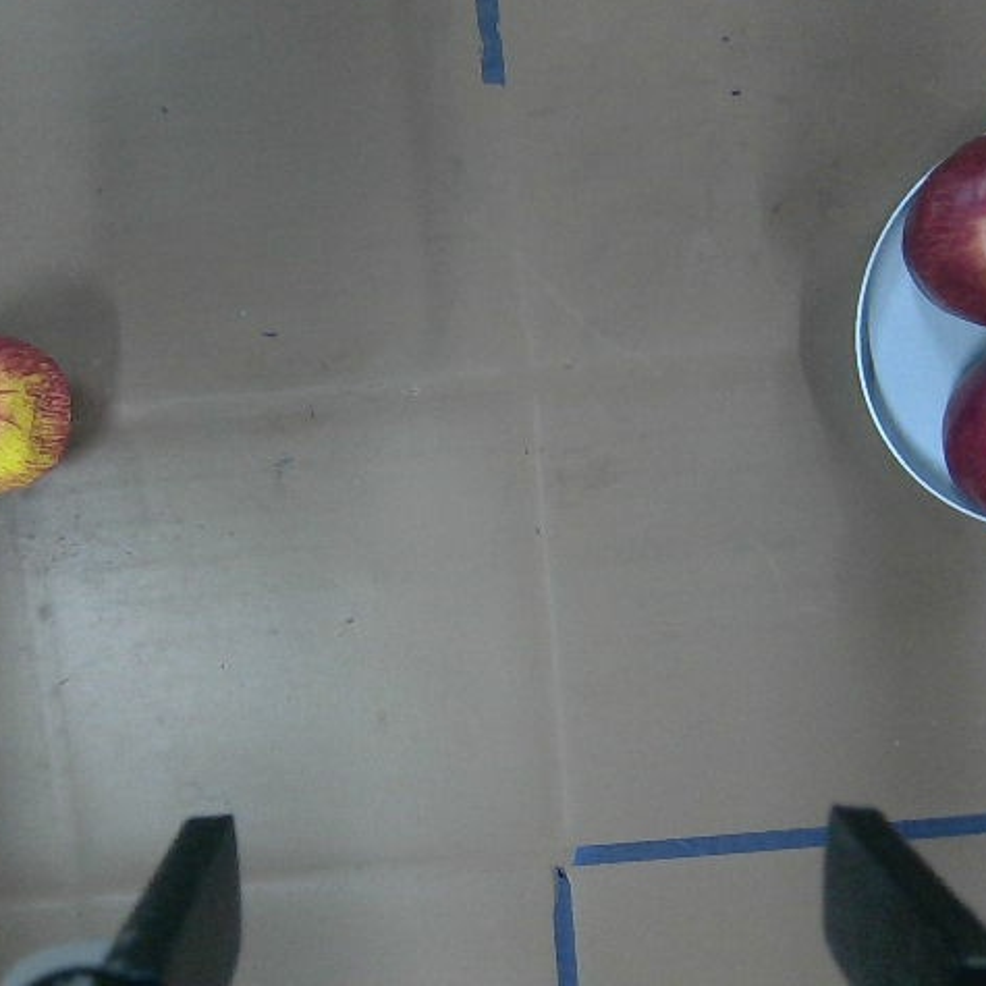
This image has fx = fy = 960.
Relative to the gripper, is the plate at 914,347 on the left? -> nope
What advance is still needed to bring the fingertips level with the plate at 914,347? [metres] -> about 0.292 m
